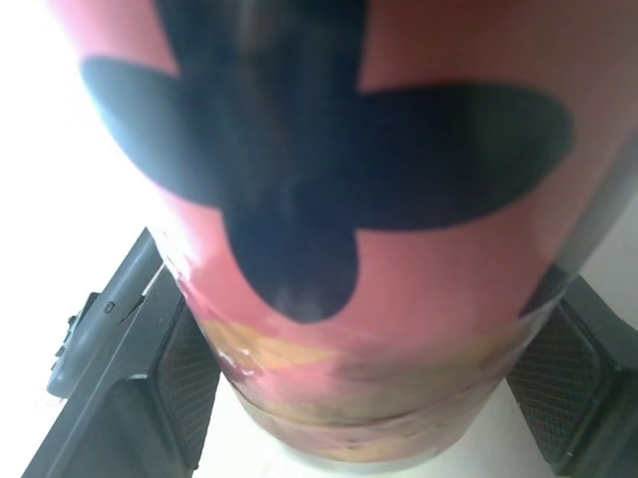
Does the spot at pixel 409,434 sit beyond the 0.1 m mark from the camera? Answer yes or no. no
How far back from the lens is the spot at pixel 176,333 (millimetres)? 61 mm
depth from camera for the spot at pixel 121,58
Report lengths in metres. 0.04 m
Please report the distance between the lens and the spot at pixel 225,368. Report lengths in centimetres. 7 cm
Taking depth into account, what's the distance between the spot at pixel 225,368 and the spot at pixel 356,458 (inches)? 1 in
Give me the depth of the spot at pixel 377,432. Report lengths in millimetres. 60 mm
